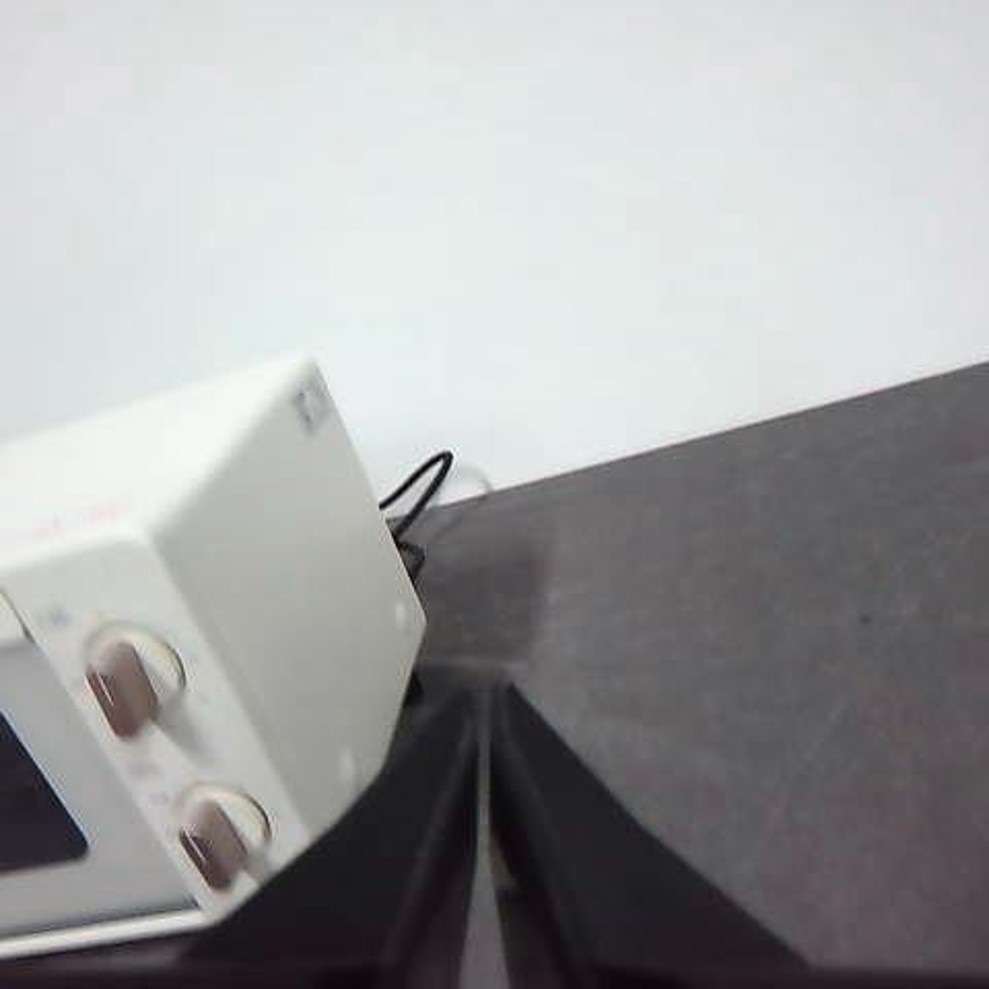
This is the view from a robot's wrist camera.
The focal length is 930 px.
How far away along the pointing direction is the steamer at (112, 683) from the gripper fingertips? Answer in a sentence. To be level with the steamer at (112, 683), the gripper must still advance 17.2 centimetres.
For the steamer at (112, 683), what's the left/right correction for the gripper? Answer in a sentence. Taken left-right from the claw, the steamer at (112, 683) is located 12.6 centimetres to the left.
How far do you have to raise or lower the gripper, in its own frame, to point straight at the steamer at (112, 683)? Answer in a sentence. The gripper's vertical error to the steamer at (112, 683), expressed in its own frame, is 10.6 centimetres down.
